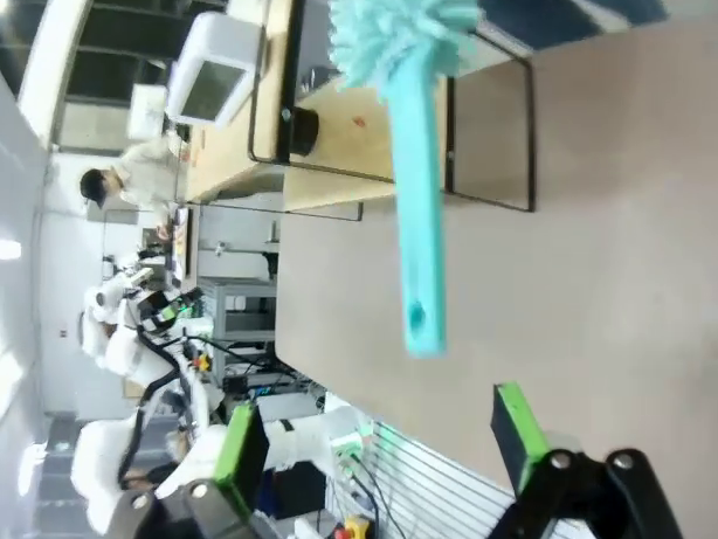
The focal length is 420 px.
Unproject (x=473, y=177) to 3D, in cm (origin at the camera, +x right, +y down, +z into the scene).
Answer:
(16.6, -13.5, 59.1)

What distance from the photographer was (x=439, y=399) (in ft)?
2.080

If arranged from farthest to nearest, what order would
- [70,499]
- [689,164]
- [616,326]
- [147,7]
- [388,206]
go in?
[147,7] > [70,499] > [388,206] > [616,326] > [689,164]

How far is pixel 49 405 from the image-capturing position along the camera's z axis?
5.030 m

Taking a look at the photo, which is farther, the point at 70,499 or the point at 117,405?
the point at 117,405

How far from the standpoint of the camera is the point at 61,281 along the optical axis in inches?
199.36

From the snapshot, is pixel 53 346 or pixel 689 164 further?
pixel 53 346

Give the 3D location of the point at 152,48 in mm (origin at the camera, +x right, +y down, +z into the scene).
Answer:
(-3115, -3325, 5202)

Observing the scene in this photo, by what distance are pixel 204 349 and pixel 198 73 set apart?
2286mm

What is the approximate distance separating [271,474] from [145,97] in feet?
13.863

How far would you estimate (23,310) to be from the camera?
416.7 cm

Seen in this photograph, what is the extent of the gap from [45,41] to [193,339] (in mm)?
5432

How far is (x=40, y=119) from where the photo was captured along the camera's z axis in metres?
4.492

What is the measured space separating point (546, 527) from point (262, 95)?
35.2 cm

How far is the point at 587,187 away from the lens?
0.435 meters

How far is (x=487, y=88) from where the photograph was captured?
56.2cm

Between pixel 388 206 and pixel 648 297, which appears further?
pixel 388 206

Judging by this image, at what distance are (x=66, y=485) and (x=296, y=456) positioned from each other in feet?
16.157

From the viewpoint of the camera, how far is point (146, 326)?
0.851m

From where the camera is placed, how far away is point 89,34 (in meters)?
4.626

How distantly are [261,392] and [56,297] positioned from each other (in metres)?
4.536

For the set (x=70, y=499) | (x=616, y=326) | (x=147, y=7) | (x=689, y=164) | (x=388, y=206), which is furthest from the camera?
(x=147, y=7)

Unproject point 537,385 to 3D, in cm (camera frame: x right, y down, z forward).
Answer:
(22.5, 14.6, 48.6)
